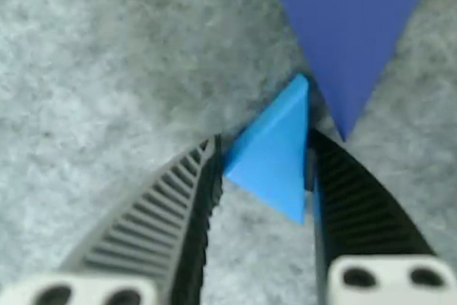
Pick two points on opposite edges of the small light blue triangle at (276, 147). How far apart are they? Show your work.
Actual size ≈ 2.1 cm
Edges: (232, 145), (306, 149)
Size in the image = √((306 − 232)² + (149 − 145)²) = 74 px
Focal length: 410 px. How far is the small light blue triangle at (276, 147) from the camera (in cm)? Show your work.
Depth = focal length × actual size / size in the image = 410 × 2.1 / 74 = 11.6 cm
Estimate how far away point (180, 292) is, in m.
0.079
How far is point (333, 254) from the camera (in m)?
0.083
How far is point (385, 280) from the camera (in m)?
0.072
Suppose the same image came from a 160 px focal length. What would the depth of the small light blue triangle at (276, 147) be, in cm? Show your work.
Depth = focal length × actual size / size in the image = 160 × 2.1 / 74 = 4.5 cm
